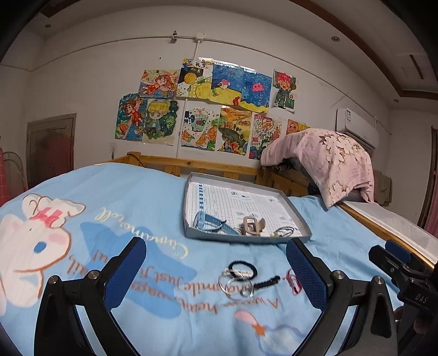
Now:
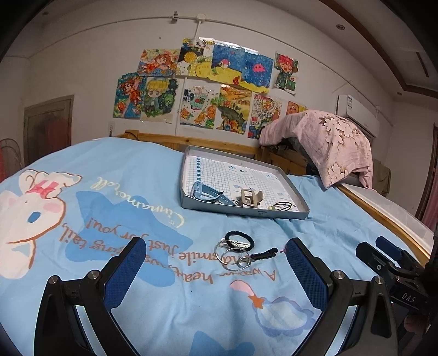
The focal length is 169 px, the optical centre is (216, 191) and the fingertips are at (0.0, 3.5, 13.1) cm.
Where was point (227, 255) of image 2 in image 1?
[231, 285]
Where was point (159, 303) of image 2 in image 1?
[166, 334]
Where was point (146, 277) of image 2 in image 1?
[153, 309]
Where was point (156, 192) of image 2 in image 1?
[159, 222]
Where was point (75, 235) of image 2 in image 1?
[81, 267]
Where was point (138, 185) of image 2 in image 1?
[141, 216]
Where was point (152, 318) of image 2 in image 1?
[160, 348]
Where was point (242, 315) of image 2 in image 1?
[246, 343]
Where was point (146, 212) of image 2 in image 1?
[150, 244]
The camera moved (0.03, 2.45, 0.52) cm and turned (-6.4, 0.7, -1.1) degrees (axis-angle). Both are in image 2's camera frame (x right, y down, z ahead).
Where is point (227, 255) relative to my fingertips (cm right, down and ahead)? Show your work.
In image 1: (231, 285)
Lens distortion: too large to triangulate
Estimated depth ≈ 25.9 cm
Right of the camera ≈ 1.8 cm
Down from the camera ≈ 10.4 cm
From the fingertips = (right, down, depth) - fingertips = (1.8, 10.4, 25.9) - (0.0, 3.5, 13.1) = (1.8, 6.9, 12.8) cm
Between the fingers? no
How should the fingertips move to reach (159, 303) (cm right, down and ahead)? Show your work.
In image 1: (166, 334)
Lens distortion: too large to triangulate
Estimated depth ≈ 14.4 cm
Right of the camera ≈ -6.1 cm
Down from the camera ≈ 12.0 cm
From the fingertips = (right, down, depth) - fingertips = (-6.1, 12.0, 14.4) - (0.0, 3.5, 13.1) = (-6.1, 8.5, 1.3) cm
Between the fingers? no
